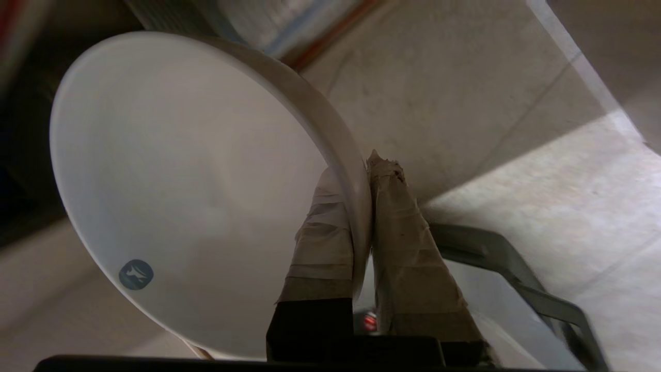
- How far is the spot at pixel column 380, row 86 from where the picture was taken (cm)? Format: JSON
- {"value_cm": 62.9}
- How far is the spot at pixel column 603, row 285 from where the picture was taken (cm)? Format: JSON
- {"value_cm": 66.8}
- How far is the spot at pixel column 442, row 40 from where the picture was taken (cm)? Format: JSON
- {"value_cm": 56.7}
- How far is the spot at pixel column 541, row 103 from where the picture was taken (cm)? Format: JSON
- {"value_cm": 56.9}
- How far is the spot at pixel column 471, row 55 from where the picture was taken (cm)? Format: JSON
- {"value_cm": 56.5}
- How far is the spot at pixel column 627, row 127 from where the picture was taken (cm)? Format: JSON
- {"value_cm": 54.7}
